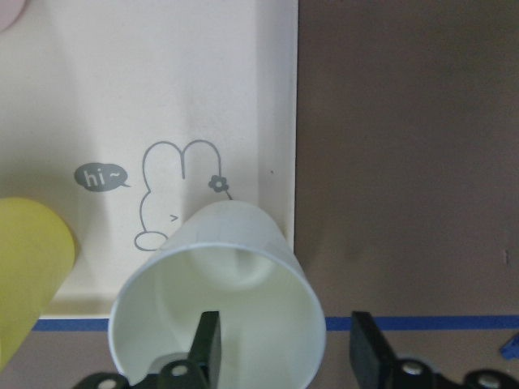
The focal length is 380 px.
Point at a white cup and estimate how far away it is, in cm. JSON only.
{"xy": [229, 262], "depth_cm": 21.7}
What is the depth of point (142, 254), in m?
0.215
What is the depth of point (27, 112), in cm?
19.1
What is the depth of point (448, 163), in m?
0.203
